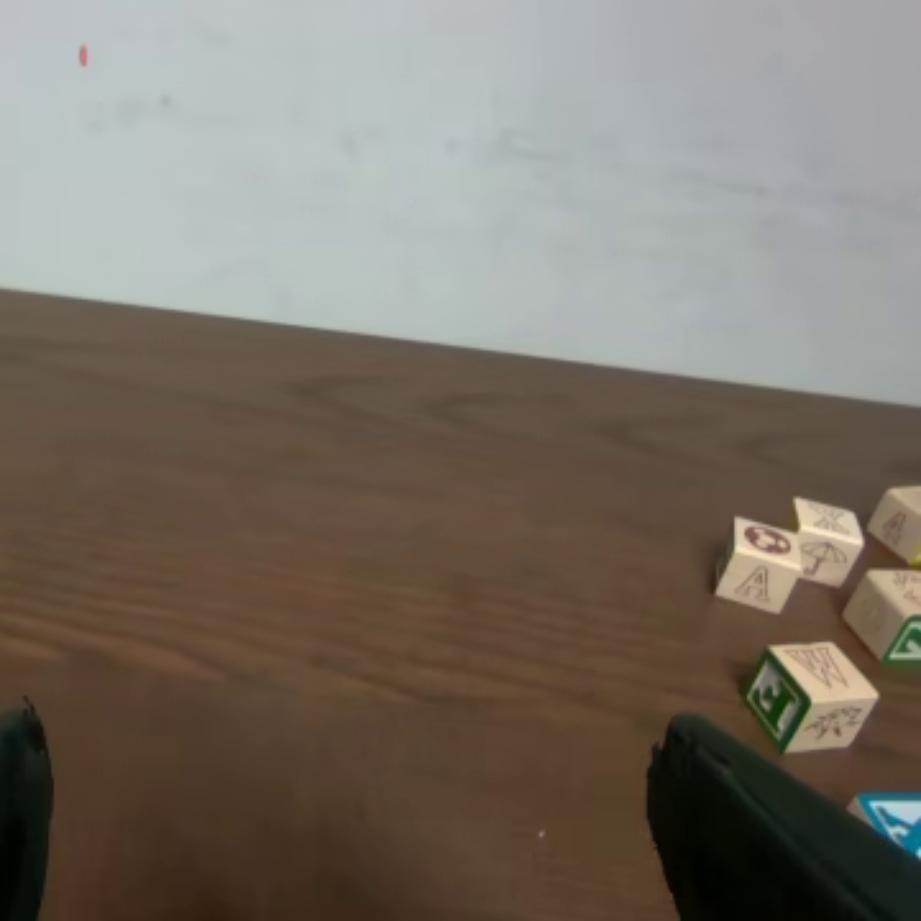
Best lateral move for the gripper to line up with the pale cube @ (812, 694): right.
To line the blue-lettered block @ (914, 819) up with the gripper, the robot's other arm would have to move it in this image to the left.
